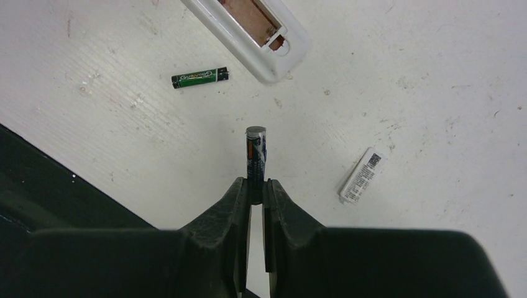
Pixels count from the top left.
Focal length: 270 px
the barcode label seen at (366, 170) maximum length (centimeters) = 5.7
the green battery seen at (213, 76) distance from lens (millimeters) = 207
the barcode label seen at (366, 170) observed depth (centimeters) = 26.3
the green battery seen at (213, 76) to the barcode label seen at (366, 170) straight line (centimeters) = 16.9
